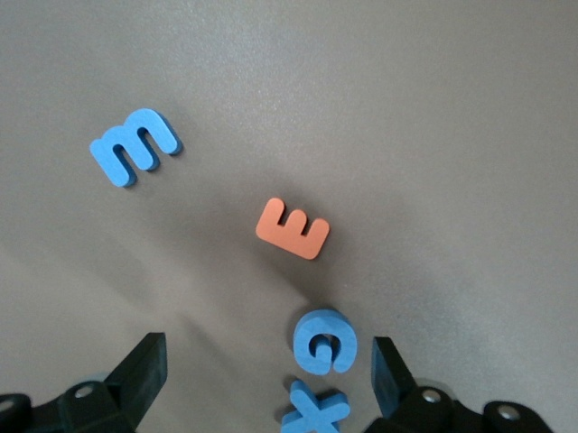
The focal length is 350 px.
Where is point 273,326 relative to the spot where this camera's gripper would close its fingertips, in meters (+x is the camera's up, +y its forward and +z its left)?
(0.008, 0.015, -0.001)

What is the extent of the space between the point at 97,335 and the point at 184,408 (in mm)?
60

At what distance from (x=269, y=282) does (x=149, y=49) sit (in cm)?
12.4

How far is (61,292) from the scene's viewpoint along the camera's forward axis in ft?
0.580

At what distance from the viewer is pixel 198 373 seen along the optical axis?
18.3cm

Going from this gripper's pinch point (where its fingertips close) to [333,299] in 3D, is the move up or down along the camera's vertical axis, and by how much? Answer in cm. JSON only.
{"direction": "up", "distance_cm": 2.2}

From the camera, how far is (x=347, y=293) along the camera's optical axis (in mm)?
176

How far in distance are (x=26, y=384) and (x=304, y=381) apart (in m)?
0.147

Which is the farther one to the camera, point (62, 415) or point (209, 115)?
point (209, 115)

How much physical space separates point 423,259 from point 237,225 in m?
0.094

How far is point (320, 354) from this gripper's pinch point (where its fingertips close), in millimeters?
26

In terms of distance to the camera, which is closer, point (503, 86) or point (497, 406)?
point (497, 406)

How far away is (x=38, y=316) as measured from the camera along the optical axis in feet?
0.586

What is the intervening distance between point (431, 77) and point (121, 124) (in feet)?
0.482

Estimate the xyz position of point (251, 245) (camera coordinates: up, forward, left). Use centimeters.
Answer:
(-1.3, 17.3, 2.0)

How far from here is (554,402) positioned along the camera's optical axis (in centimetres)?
18.4

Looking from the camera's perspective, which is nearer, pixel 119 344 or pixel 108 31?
pixel 108 31

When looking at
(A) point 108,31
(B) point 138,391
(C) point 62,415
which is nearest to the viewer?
(C) point 62,415

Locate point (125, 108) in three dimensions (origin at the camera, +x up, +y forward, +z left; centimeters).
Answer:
(5.3, 16.4, 7.8)

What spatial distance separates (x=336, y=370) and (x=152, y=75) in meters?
0.168

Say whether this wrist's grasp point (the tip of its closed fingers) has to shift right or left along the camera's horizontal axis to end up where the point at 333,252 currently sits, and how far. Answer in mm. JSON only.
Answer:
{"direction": "right", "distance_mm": 31}

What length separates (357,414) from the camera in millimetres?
186

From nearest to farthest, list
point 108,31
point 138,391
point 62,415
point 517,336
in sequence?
point 62,415 → point 138,391 → point 108,31 → point 517,336

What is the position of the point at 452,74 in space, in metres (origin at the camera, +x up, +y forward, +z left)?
(0.068, 0.161, -0.075)

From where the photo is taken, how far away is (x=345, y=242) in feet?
0.566

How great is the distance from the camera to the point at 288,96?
0.533 feet

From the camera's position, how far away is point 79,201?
0.558 ft
